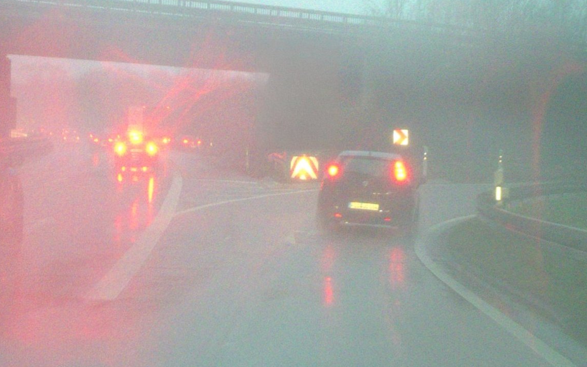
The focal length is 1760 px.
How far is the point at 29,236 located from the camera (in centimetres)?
1754

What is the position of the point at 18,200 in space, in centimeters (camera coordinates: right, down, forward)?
(-274, 17, 1753)

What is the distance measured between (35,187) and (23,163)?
0.28 m

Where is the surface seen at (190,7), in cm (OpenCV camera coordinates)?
(-436, -741, 7486)

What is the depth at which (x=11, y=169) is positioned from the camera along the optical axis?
1749 centimetres

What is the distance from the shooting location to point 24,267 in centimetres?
1740

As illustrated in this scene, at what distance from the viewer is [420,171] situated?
59469 mm

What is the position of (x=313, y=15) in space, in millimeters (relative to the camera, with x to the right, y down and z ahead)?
(872, -7120, 75026)

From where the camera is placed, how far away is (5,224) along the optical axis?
1744 cm

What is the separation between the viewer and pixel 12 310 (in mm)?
17488

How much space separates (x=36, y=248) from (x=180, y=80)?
57.8 meters

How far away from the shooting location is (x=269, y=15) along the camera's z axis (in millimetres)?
74966

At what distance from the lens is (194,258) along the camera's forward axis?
51.6 metres

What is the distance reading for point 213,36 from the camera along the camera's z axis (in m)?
75.0

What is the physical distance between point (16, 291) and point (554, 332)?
6529 mm

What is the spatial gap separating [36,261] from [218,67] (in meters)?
57.9
